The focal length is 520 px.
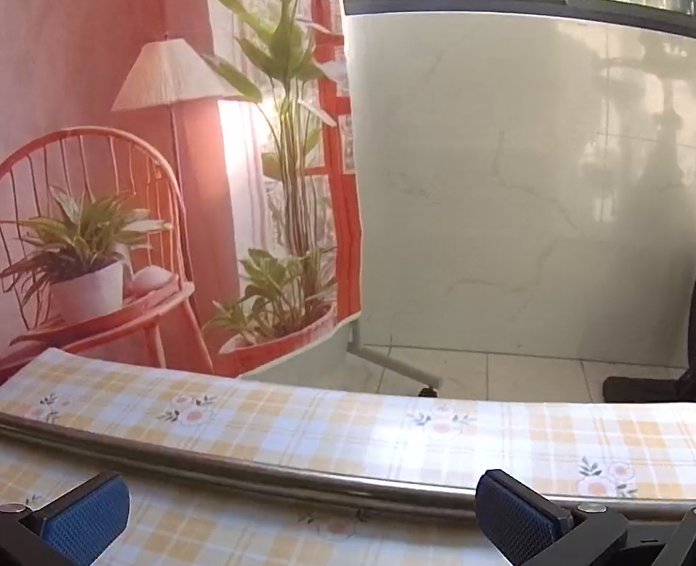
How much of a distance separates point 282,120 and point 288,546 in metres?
0.91

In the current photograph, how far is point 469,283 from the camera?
1.49 metres

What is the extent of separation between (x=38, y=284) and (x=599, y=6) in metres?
1.48

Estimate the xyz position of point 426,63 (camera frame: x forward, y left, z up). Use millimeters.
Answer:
(1295, -209, 573)

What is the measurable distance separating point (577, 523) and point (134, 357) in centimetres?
96.0

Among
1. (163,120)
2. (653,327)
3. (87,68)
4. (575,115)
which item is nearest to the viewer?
(87,68)

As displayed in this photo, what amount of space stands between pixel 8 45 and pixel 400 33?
945 millimetres

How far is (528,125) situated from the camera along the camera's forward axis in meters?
1.30

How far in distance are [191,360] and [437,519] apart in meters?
0.75

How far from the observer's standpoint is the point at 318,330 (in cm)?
130.6

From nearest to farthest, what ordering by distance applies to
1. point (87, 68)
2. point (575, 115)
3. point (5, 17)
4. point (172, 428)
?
point (172, 428)
point (5, 17)
point (87, 68)
point (575, 115)

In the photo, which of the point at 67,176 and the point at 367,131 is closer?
the point at 67,176

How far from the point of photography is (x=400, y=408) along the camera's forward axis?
563 mm

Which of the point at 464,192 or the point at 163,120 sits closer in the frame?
the point at 163,120

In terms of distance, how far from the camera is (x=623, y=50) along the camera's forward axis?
117.5 cm

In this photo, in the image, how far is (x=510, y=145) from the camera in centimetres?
133.1

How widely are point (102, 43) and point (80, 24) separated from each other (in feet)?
0.18

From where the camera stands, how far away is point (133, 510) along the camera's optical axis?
1.379ft

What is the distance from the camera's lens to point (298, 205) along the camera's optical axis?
118.0 cm

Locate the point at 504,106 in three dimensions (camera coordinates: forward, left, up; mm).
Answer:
(1300, -409, 465)

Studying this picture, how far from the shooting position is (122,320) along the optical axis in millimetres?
903

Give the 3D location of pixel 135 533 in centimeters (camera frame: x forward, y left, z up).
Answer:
(39.4, 18.1, -21.2)

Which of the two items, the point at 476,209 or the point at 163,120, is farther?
the point at 476,209
